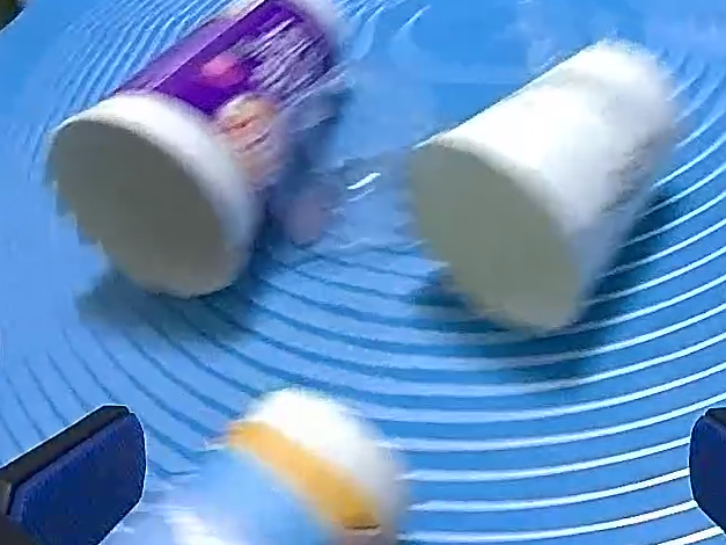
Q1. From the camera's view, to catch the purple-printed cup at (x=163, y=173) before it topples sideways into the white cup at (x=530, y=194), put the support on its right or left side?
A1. Right

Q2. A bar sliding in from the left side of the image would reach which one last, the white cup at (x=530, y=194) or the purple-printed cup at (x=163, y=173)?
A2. The white cup

